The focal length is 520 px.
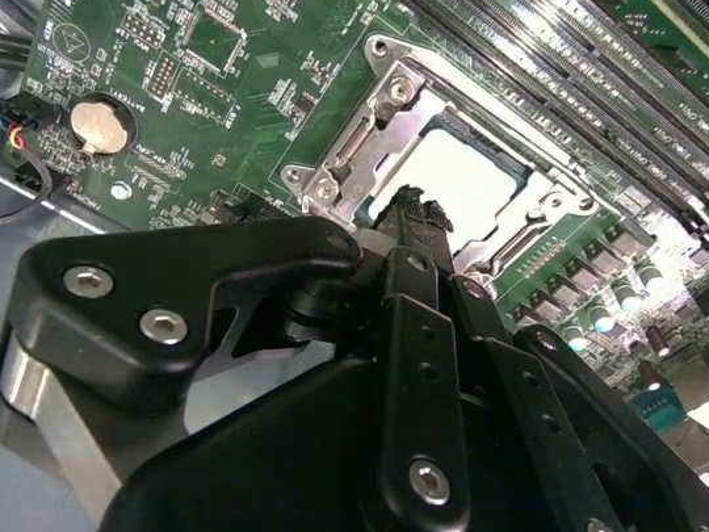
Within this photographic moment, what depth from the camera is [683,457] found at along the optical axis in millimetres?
227

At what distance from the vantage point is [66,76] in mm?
181

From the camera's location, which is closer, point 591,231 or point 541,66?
point 541,66

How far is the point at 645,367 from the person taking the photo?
0.232 metres

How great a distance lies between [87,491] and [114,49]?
0.504 ft

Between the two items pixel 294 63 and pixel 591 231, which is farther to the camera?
pixel 591 231

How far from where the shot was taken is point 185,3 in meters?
0.163

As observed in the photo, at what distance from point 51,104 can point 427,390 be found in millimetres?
179

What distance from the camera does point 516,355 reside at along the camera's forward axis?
98mm

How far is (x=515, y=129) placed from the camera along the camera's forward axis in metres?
0.173

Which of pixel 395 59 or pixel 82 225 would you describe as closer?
pixel 395 59

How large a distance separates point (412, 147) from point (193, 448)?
0.135m

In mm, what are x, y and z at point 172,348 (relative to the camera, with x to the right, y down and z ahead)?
(-24, 11, 70)

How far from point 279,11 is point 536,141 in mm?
95

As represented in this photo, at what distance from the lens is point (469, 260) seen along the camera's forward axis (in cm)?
20.2

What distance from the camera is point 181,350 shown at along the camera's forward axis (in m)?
0.070

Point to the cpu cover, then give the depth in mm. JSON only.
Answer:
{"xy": [381, 112], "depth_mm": 172}

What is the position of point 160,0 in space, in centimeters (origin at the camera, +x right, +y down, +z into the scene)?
(-6.1, -8.4, 16.3)
